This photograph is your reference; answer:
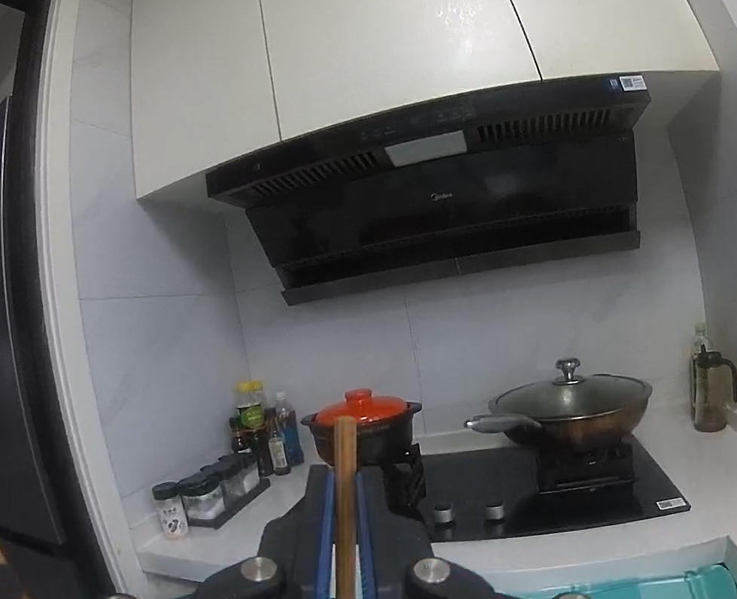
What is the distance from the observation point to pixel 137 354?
0.86 meters

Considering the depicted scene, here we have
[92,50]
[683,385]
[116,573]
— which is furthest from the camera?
[683,385]

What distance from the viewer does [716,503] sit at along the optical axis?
0.52 metres

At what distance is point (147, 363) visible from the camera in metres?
0.88

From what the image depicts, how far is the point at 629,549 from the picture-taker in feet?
1.62

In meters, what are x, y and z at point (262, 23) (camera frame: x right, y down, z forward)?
(-0.211, -0.593, 0.839)

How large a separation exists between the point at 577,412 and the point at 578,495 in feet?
0.52

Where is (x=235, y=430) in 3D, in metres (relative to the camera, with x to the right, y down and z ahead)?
(-0.328, 0.319, 1.078)

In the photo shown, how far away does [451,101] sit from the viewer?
2.457 ft

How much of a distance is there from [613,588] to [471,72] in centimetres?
83.4

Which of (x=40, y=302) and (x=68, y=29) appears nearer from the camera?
(x=40, y=302)

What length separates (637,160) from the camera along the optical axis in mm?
982

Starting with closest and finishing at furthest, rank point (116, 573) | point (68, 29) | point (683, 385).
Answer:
1. point (116, 573)
2. point (68, 29)
3. point (683, 385)

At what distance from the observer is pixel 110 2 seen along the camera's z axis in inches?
34.10

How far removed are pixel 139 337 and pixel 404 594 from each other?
93.6cm

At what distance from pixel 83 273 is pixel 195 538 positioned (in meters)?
0.55

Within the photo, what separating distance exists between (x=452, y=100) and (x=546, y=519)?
28.09 inches

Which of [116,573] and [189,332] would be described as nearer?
[116,573]

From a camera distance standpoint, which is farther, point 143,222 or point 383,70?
point 143,222

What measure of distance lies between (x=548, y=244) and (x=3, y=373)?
48.17 inches

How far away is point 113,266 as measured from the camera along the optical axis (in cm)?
83.4

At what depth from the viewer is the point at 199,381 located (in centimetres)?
103.7

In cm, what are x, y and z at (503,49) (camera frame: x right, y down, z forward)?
(24.2, -44.9, 71.2)
